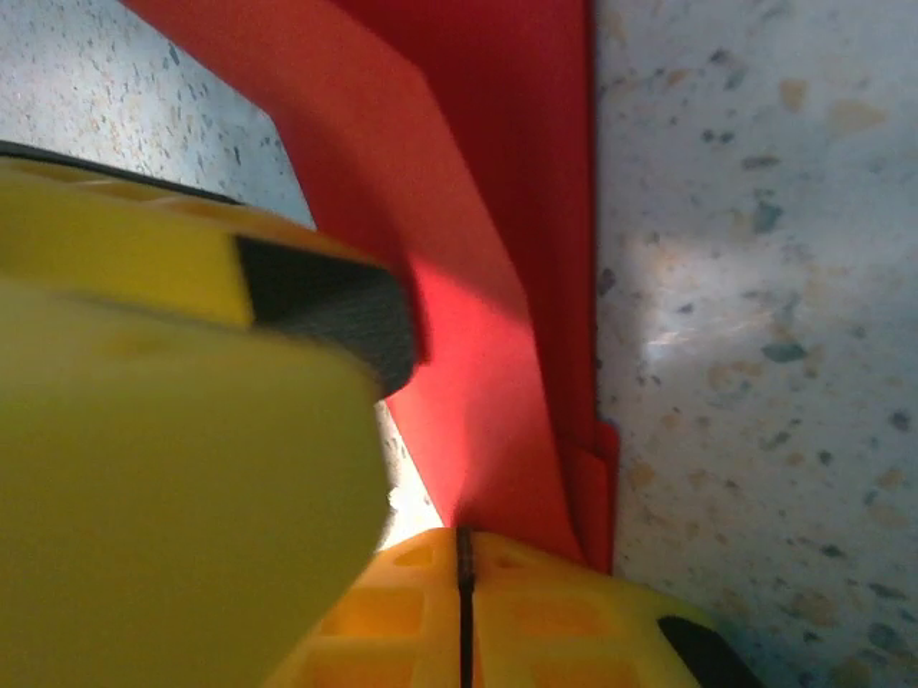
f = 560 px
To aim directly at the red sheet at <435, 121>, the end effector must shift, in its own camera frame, up.
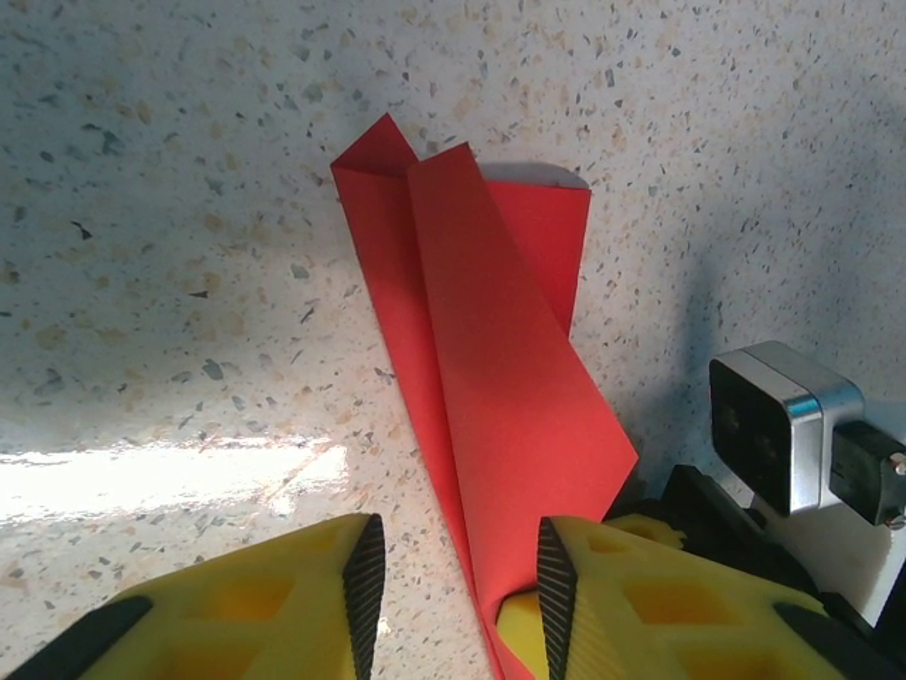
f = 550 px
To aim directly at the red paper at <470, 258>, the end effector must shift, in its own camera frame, up.
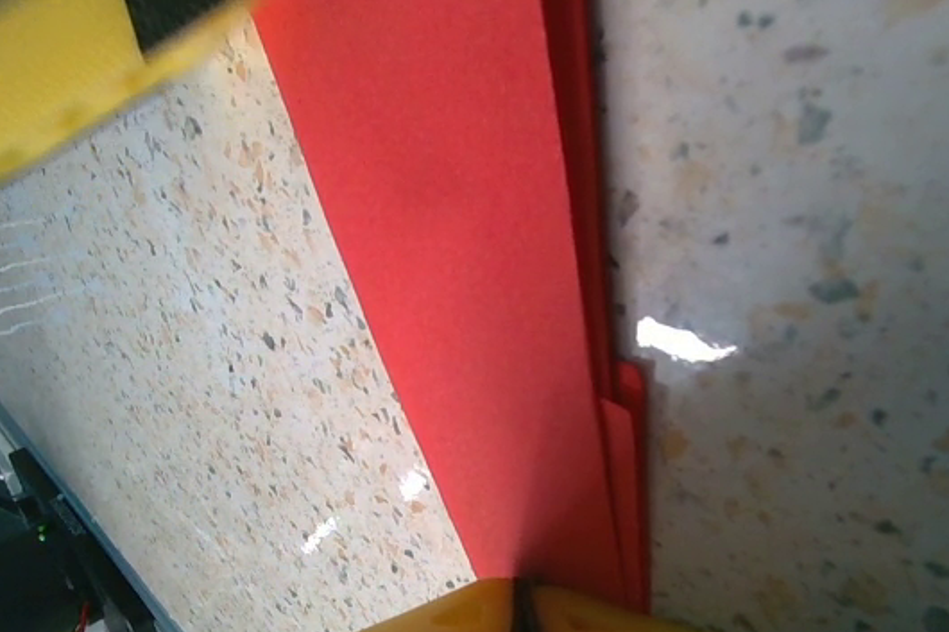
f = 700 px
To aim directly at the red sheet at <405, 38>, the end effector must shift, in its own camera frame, up.
